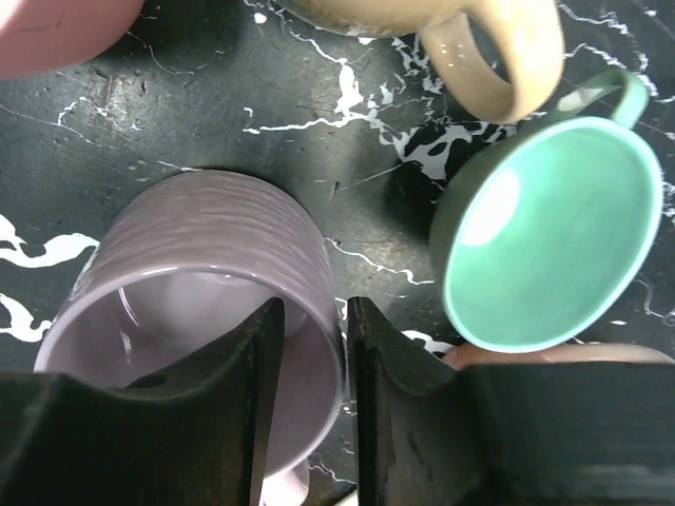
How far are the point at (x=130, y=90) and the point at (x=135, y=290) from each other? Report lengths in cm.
8.3

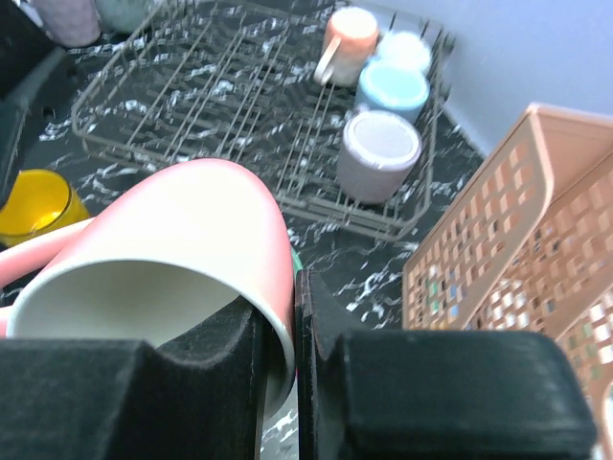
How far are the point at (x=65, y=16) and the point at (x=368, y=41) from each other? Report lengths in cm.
48.5

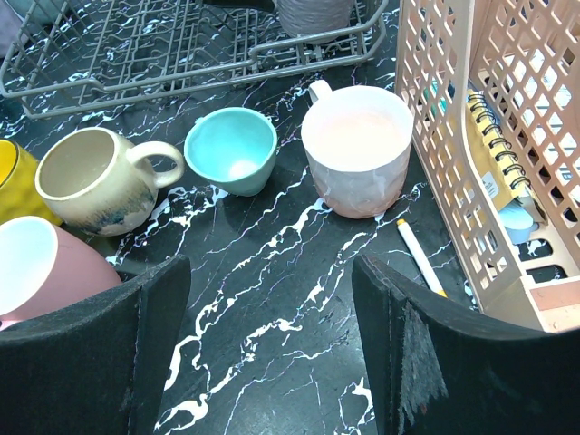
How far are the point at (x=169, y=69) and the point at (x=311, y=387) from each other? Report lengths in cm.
45.3

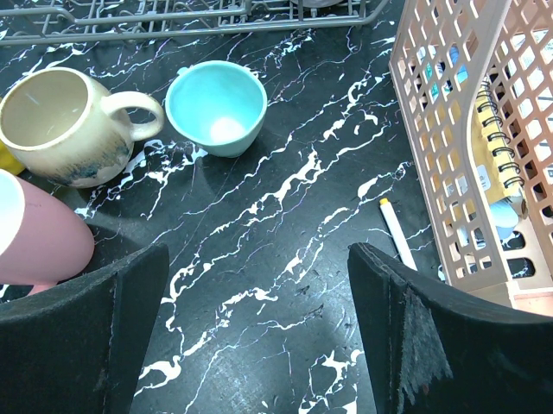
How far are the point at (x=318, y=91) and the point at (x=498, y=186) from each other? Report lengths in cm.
20.3

